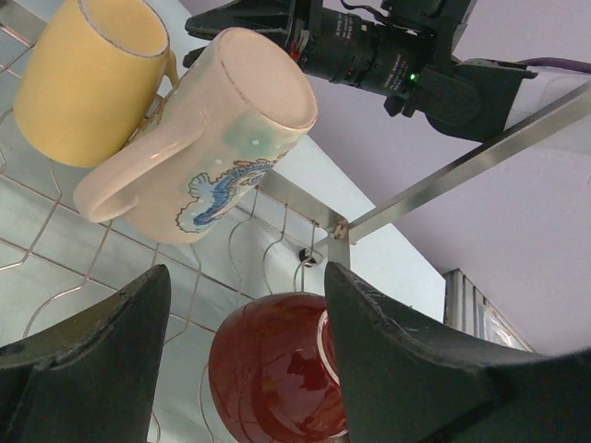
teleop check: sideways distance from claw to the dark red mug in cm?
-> 1.6 centimeters to the right
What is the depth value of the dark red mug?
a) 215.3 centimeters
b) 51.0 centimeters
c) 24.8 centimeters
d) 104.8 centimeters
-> c)
